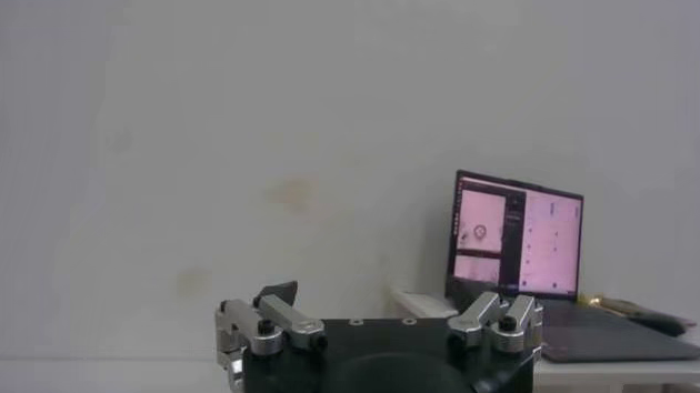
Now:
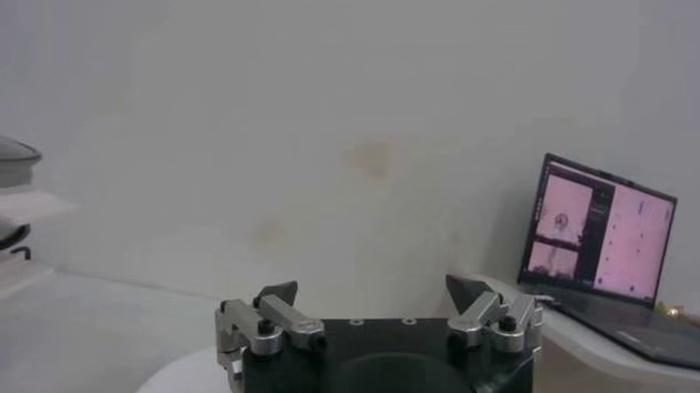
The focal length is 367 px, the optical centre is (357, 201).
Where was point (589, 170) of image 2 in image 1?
[500, 180]
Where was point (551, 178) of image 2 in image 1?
[465, 192]
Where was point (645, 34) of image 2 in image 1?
[534, 50]
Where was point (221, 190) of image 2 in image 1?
[137, 245]
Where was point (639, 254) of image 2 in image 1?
[557, 252]
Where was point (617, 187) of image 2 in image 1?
[527, 192]
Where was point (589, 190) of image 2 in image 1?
[502, 199]
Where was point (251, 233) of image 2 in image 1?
[174, 285]
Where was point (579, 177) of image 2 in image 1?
[491, 188]
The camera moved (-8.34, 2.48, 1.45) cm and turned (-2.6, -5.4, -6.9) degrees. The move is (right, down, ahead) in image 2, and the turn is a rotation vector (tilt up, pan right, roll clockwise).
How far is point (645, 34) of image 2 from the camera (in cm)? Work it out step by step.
In image 1: (534, 50)
Lens distortion: small
With the camera's turn undone = (534, 50) rotated by (2.6, 5.4, 6.9) degrees = (602, 48)
Disparity in x = 602 - 645 = -43 px
Pixels from centre = 602 - 357 = 245 px
Depth = (focal length * move right - pixels from centre * move ahead) / disparity = (367 * (-8.34) - 245 * 1.45) / (-43) = (-3060.78 - 355.25) / (-43) = -3416.03 / (-43) = 79.4 cm
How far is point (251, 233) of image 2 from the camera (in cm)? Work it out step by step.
In image 1: (174, 285)
Lens distortion: small
With the camera's turn undone = (174, 285) rotated by (2.6, 5.4, 6.9) degrees = (209, 245)
Disparity in x = 209 - 251 = -42 px
Pixels from centre = 209 - 357 = -148 px
Depth = (focal length * move right - pixels from centre * move ahead) / disparity = (367 * (-8.34) - (-148) * 1.45) / (-42) = (-3060.78 - (-214.6)) / (-42) = -2846.18 / (-42) = 67.8 cm
